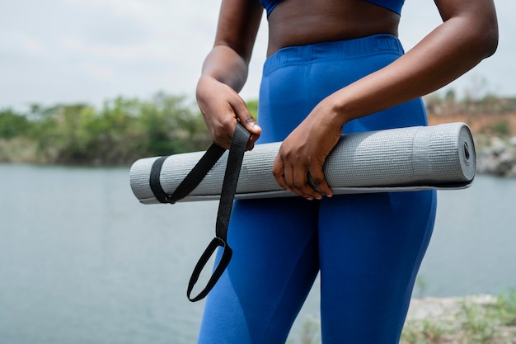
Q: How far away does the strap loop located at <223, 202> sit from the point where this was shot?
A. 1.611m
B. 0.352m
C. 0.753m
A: A
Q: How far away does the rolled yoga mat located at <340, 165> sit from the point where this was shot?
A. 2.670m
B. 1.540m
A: B
